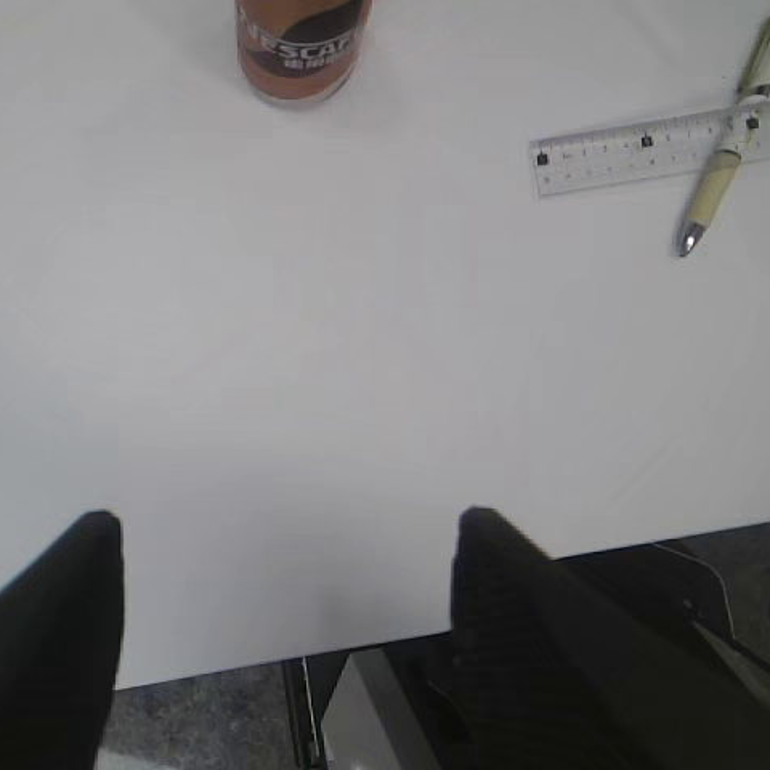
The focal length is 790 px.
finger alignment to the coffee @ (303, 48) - right 0.3 in; up 2.9 in
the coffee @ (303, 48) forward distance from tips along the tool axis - 9.8 in
